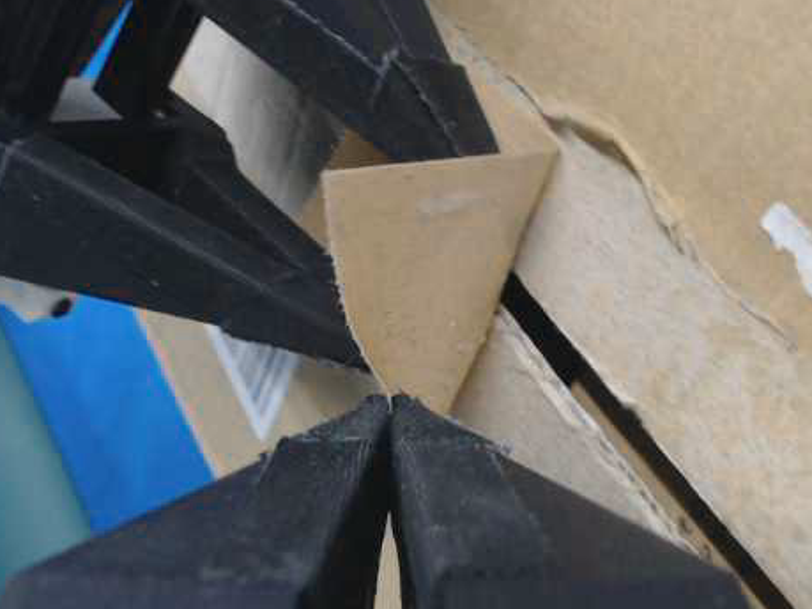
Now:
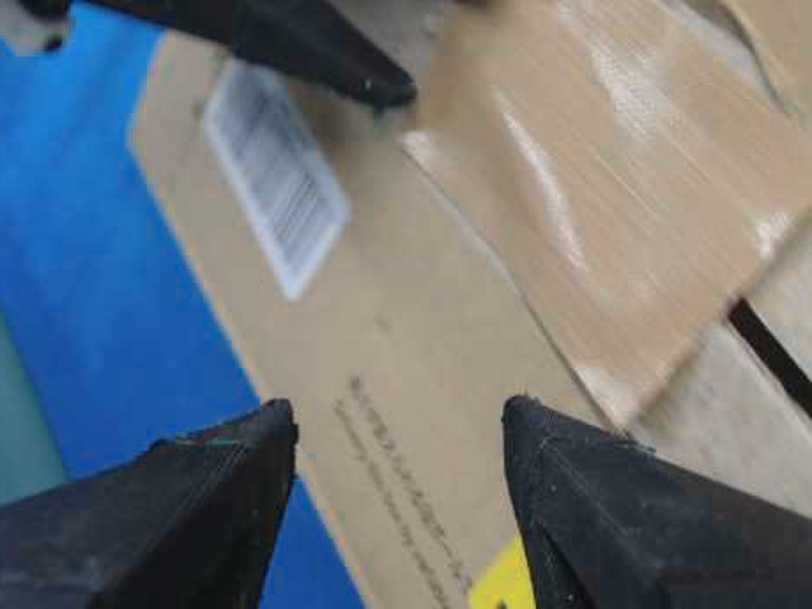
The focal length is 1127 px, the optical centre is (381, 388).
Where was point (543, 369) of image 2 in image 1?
hidden
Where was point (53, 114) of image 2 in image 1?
hidden
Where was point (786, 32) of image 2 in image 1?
[674, 164]
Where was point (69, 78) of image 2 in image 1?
hidden
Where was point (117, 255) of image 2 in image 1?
[153, 382]
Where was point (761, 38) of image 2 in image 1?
[652, 170]
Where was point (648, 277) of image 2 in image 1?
[565, 414]
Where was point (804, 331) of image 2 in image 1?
[710, 469]
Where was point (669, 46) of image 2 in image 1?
[571, 182]
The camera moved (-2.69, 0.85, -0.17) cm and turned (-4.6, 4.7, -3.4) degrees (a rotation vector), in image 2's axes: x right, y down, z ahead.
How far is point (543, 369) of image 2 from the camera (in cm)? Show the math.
In image 1: hidden, so can't triangulate
Depth ≈ 18.9 cm
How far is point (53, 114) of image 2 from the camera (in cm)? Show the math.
In image 1: hidden, so can't triangulate
Depth ≈ 57.1 cm
